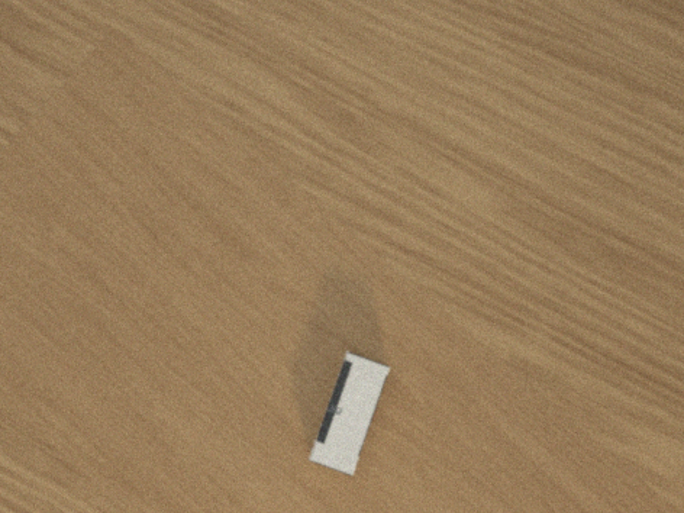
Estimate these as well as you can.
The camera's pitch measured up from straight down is 7 deg.
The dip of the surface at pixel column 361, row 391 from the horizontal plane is 0 deg.
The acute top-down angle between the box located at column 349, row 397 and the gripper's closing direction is 71 deg.
